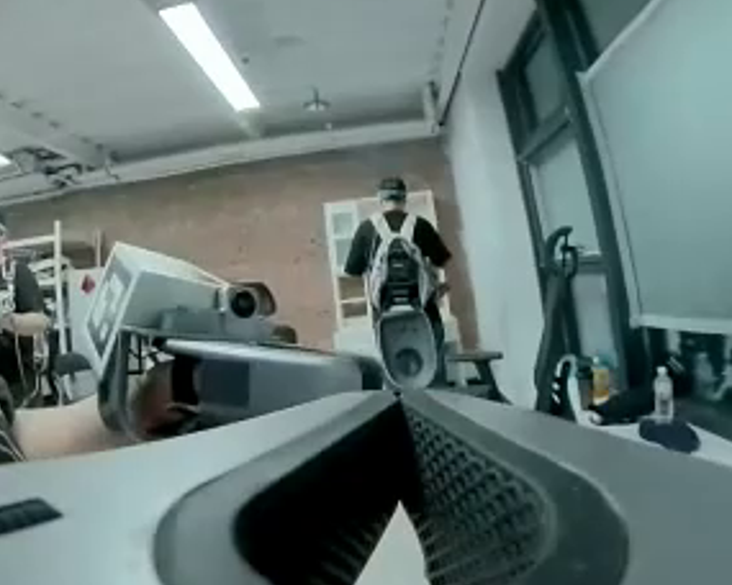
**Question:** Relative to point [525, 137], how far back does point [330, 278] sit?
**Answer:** 1.20m

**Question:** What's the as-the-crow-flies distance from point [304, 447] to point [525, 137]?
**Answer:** 2.93m

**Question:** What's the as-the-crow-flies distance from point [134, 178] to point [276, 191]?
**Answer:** 1.49m

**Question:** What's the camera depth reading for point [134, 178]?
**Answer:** 3.55m

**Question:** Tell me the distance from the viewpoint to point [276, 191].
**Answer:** 3.72m

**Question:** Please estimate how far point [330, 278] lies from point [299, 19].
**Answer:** 2.29m

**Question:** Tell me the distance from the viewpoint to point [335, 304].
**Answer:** 3.70m

